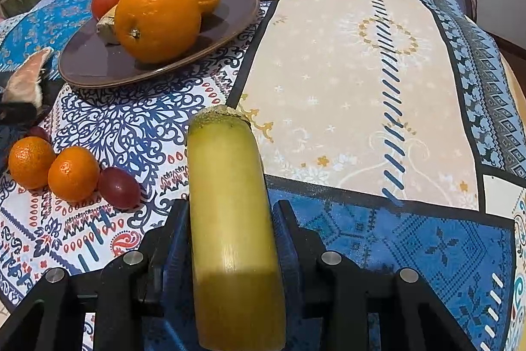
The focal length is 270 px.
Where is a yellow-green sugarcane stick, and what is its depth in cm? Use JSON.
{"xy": [237, 279], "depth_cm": 8.5}
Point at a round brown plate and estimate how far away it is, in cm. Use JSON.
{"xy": [90, 61], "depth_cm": 21.4}
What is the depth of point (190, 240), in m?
0.105
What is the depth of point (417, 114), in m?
0.141
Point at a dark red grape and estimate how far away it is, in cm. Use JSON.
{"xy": [118, 188], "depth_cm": 13.0}
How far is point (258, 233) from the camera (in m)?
0.097
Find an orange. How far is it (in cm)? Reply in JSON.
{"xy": [73, 176], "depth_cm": 12.8}
